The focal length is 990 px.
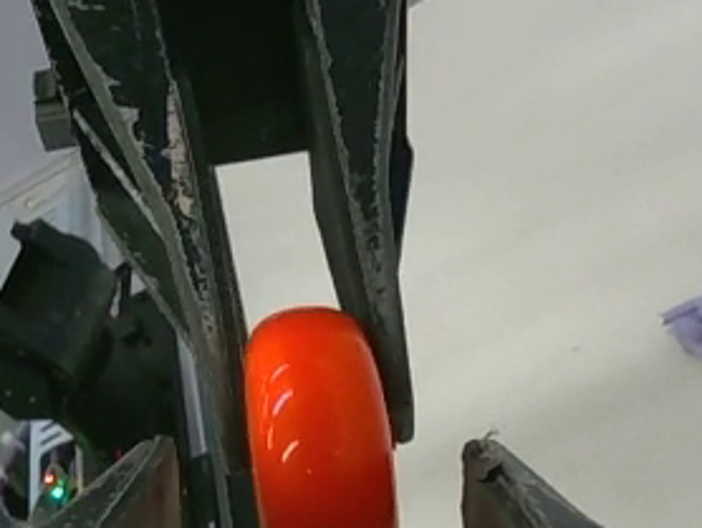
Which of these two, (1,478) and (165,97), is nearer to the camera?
(165,97)

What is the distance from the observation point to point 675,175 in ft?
1.775

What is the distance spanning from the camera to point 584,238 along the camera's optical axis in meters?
0.543

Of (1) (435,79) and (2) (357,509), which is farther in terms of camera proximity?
(1) (435,79)

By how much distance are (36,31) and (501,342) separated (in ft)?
1.466

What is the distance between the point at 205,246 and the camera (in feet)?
0.508

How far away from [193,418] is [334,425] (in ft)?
1.545

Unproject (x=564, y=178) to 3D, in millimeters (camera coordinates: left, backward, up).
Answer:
(-123, -575, 48)

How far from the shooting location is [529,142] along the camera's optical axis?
0.606 meters

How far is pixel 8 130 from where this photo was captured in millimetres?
804

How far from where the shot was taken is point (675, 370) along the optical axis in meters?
0.470

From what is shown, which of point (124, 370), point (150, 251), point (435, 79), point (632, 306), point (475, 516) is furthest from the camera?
point (435, 79)

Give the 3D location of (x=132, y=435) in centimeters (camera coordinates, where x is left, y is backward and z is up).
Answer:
(12.8, -56.8, -10.1)

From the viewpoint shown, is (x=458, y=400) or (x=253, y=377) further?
(x=458, y=400)

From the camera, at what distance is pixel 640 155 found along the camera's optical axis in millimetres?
561

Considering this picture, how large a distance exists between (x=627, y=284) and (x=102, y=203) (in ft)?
1.189

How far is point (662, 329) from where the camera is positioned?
485 millimetres

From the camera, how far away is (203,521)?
533mm

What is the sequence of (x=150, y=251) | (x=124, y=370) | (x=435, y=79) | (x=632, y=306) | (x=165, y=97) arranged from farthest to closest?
(x=435, y=79), (x=124, y=370), (x=632, y=306), (x=150, y=251), (x=165, y=97)

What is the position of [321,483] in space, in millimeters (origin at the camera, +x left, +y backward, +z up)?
(4, -129, -29)

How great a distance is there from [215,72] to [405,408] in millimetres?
79

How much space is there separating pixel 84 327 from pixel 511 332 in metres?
0.226

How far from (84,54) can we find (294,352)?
57mm
